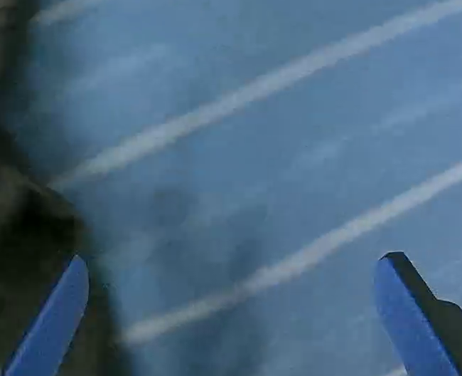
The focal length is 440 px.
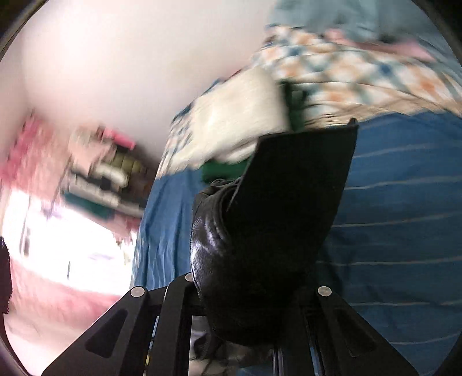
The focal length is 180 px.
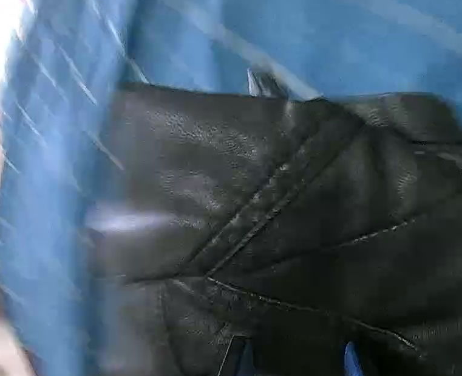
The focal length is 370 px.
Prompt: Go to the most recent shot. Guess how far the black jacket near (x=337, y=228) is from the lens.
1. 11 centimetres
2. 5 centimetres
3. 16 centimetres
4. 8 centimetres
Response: 1

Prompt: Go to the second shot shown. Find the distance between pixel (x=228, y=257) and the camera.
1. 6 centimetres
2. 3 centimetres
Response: 1

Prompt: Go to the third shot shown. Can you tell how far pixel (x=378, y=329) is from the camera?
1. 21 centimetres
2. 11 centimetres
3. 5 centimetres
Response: 2

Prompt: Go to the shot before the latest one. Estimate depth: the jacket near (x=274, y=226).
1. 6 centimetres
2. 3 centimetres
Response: 1

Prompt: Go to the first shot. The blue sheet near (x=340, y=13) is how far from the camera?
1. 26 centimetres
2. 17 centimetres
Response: 2

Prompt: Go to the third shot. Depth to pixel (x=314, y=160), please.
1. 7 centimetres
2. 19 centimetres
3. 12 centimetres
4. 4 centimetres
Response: 3

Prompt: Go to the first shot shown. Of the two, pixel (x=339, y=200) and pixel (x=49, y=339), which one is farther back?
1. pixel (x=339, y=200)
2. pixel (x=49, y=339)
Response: 1

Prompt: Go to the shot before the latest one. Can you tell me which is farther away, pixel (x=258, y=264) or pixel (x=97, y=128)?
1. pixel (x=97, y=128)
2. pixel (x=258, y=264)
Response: 1

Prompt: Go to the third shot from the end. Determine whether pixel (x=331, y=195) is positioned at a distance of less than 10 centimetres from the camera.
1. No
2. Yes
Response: 1

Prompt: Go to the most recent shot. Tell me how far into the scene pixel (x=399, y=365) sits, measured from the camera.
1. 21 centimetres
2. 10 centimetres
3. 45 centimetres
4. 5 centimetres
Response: 2

